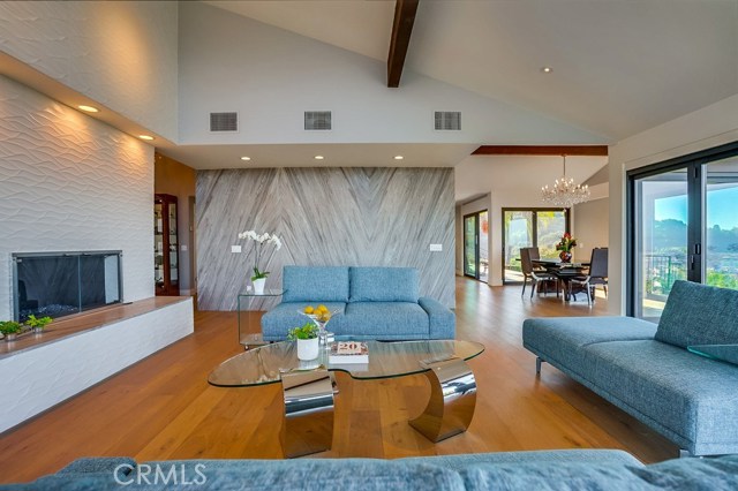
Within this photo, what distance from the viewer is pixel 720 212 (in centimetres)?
339

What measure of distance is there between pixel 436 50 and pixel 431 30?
11.1 inches

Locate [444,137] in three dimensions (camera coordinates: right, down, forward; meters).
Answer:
(0.97, -1.38, 4.39)

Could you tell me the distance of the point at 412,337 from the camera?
11.6ft

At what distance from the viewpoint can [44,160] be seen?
9.86 feet

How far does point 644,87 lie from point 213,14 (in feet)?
16.5

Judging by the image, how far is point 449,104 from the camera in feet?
14.4

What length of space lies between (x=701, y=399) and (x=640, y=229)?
346 centimetres

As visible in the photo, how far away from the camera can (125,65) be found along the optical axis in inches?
139

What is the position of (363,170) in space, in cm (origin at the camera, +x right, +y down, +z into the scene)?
(-9, -127, 579)

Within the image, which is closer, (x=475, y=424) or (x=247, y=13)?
(x=475, y=424)

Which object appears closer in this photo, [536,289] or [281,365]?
[281,365]

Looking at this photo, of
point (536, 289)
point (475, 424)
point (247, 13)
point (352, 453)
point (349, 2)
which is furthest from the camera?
point (536, 289)

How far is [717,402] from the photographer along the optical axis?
1643 mm

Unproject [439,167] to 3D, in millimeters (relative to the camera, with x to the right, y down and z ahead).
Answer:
(1195, -1312, 5793)

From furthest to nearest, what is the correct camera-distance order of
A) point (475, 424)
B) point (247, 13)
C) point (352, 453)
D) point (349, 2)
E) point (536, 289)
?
point (536, 289) → point (247, 13) → point (349, 2) → point (475, 424) → point (352, 453)

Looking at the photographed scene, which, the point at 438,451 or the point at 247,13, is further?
the point at 247,13

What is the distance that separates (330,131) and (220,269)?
124 inches

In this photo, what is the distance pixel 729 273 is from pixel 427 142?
3.33 meters

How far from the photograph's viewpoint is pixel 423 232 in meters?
5.79

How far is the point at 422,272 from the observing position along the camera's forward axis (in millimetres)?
5824

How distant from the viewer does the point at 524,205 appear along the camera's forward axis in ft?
30.6

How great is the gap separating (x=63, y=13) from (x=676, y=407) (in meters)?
5.02
